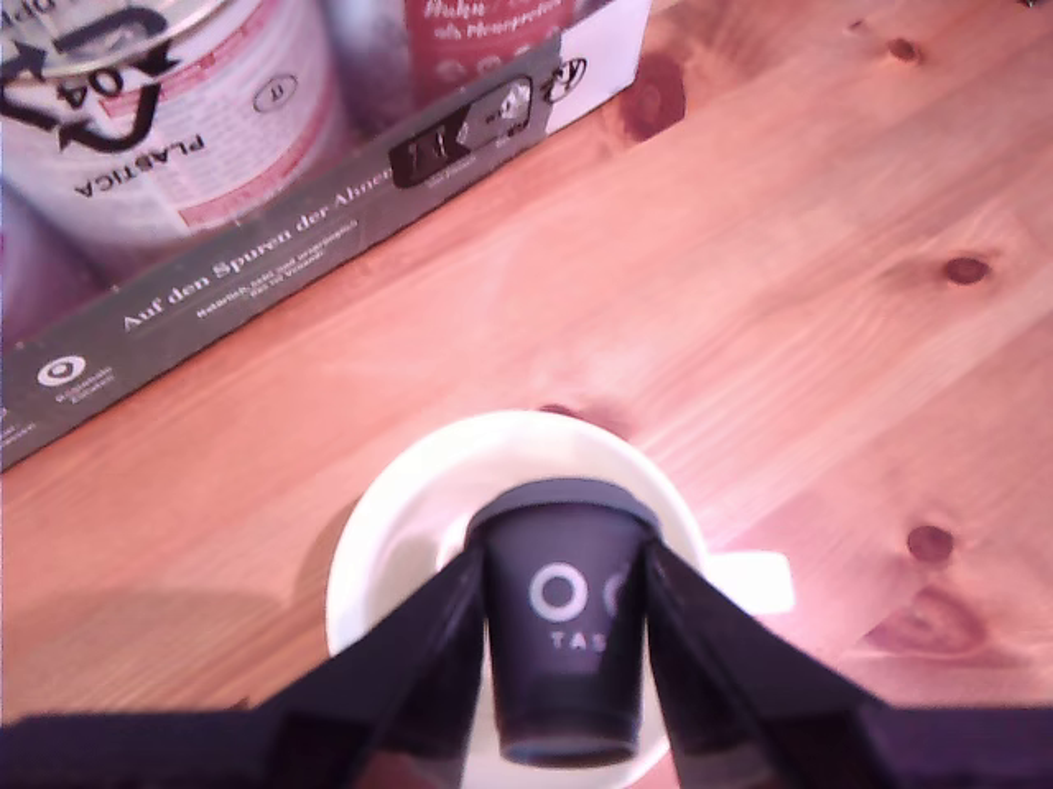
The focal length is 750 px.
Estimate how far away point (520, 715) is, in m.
0.110
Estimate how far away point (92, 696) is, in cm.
21.8
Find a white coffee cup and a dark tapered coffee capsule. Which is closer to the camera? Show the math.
White coffee cup: at (403, 530), depth: about 17.6 cm
Dark tapered coffee capsule: at (565, 541), depth: about 11.8 cm
Compare the depths: 11.8 < 17.6
Answer: dark tapered coffee capsule
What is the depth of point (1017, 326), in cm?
27.4
